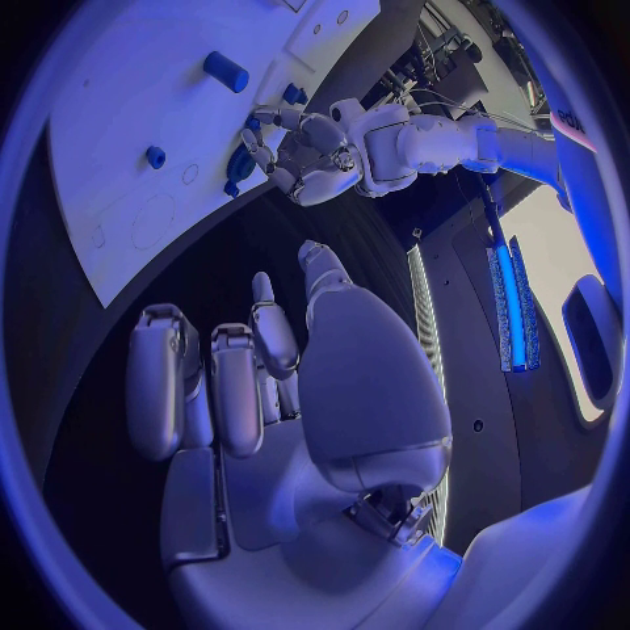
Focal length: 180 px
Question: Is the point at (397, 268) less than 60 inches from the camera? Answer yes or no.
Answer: No

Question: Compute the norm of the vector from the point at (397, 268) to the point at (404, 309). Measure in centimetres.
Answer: 45.4 centimetres

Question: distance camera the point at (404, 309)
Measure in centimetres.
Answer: 180.4 centimetres

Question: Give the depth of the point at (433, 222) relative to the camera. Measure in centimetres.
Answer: 228.7 centimetres

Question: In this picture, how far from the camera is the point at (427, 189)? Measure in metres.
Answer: 2.066 metres

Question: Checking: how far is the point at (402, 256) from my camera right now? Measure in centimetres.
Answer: 243.5 centimetres

